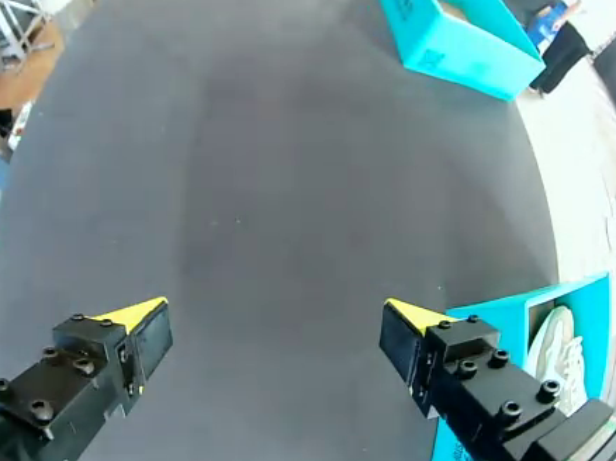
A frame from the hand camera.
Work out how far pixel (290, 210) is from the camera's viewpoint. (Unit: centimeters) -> roughly 35.0 cm
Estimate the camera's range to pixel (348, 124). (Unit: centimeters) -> roughly 39.9 cm
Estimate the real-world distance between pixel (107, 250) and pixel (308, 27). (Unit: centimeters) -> roughly 48.3 cm
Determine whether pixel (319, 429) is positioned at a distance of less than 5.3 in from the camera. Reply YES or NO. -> NO
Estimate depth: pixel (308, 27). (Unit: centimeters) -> roughly 44.0 cm
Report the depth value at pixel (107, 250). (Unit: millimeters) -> roughly 289 mm
